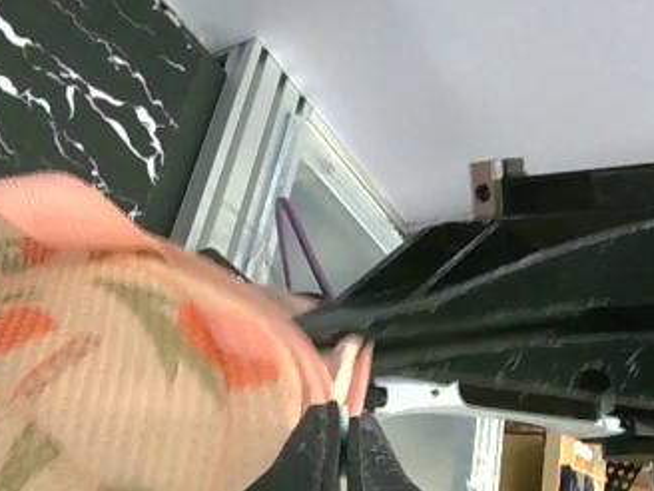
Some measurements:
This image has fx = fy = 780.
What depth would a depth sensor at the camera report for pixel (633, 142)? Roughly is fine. 29 inches
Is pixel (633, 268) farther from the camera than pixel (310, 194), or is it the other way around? pixel (310, 194)
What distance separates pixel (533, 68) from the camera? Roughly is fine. 27 inches
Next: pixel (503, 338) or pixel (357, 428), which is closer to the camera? pixel (357, 428)
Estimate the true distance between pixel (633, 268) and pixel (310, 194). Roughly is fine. 22 inches
